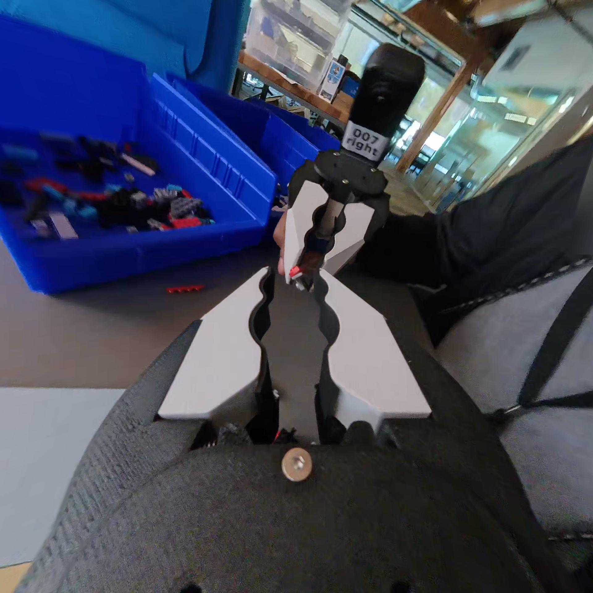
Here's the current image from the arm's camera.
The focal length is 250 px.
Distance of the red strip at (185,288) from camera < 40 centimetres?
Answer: Yep
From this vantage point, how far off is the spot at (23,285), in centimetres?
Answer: 18.4 centimetres
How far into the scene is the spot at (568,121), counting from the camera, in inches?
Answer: 125.3 inches
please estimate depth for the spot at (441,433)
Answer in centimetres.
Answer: 5.9 centimetres
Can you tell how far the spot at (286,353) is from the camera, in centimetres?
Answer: 24.2 centimetres
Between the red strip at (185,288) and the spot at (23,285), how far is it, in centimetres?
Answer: 11.0 centimetres
